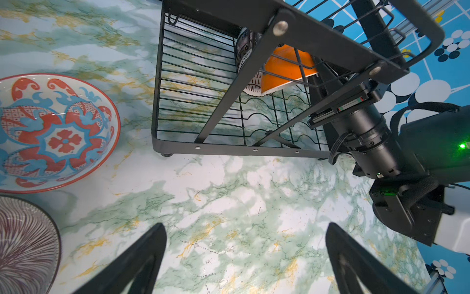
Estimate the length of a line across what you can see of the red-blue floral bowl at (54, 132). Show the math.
Physical size ≈ 12.2 cm
Edges: (60, 75), (60, 187)
Apparent size = 187 − 75 = 112 px
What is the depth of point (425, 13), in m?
0.098
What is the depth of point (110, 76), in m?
0.267
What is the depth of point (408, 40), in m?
0.576
